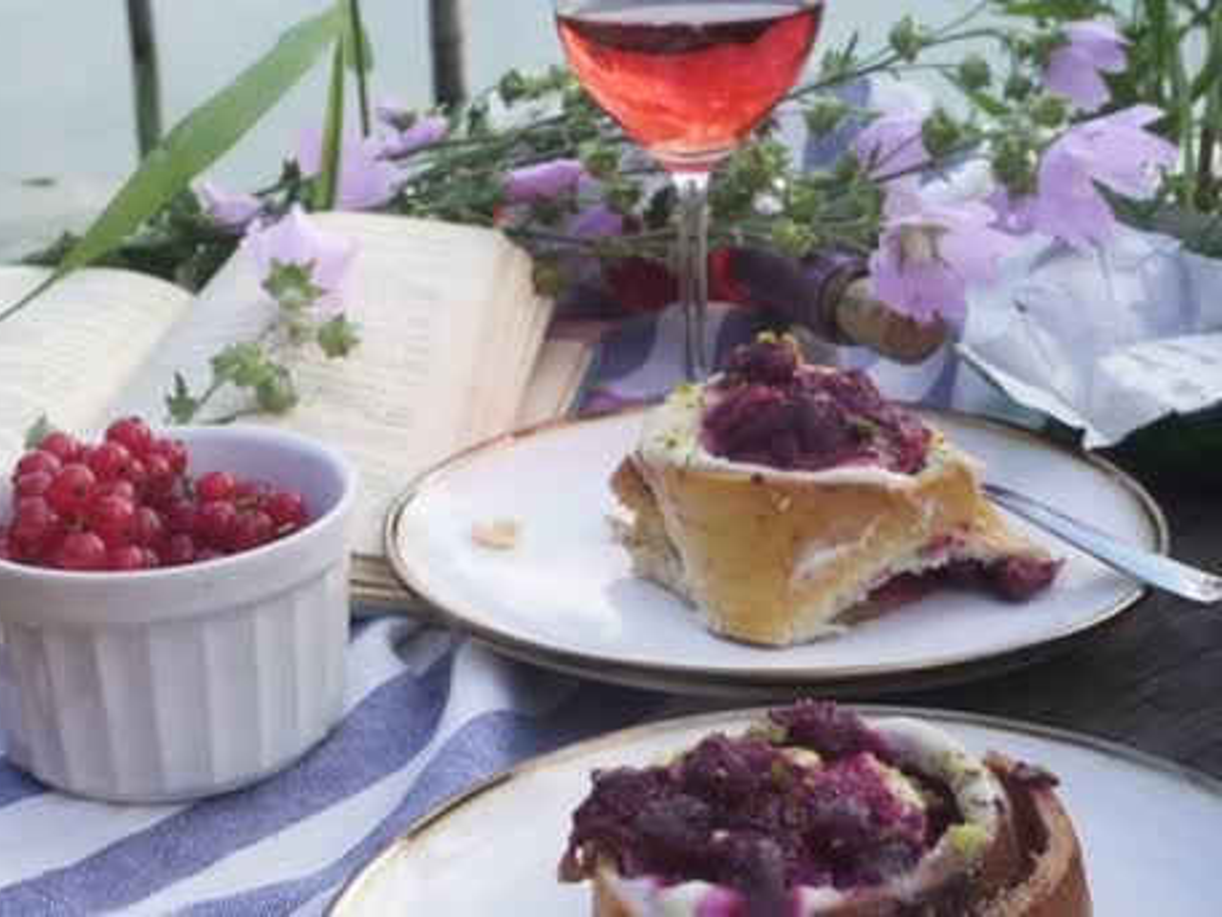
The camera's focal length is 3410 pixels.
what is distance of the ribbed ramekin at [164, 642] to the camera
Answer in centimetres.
78.5 centimeters
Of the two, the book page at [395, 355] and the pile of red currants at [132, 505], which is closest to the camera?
the pile of red currants
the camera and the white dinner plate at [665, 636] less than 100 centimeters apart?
yes
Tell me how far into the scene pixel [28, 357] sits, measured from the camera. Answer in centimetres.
101.5 centimeters
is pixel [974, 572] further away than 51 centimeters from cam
yes
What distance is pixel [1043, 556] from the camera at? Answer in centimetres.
82.5 centimeters
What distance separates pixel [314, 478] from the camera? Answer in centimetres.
83.8 centimeters
